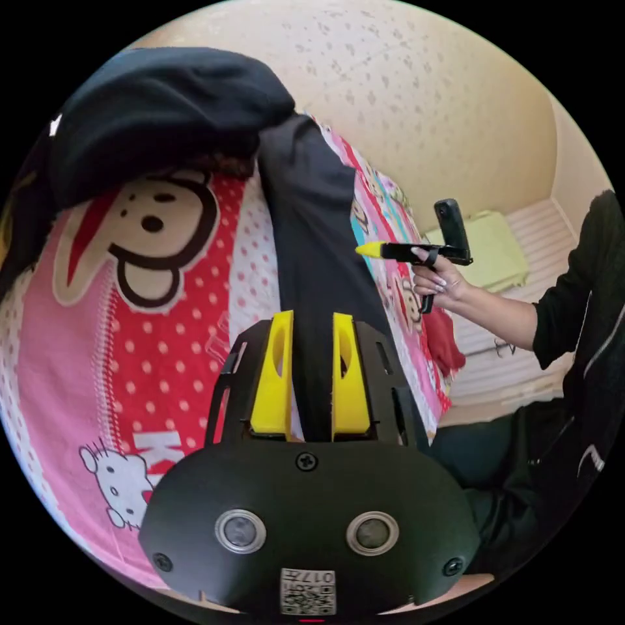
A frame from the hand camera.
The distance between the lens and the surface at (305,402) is 167 mm.
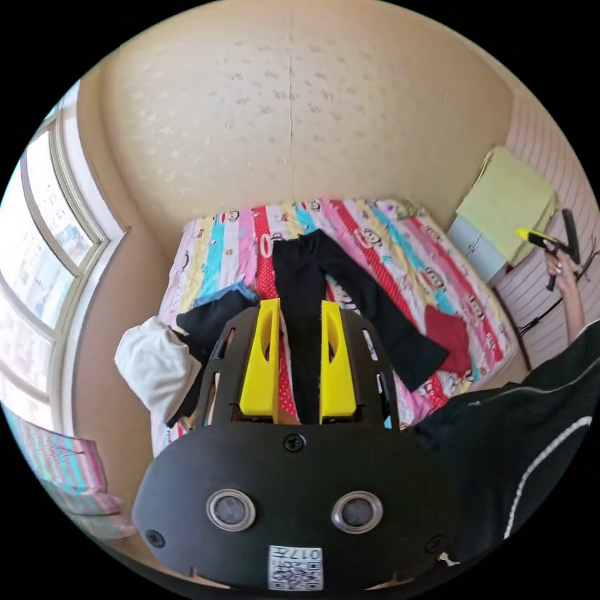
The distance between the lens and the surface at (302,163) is 946 mm.
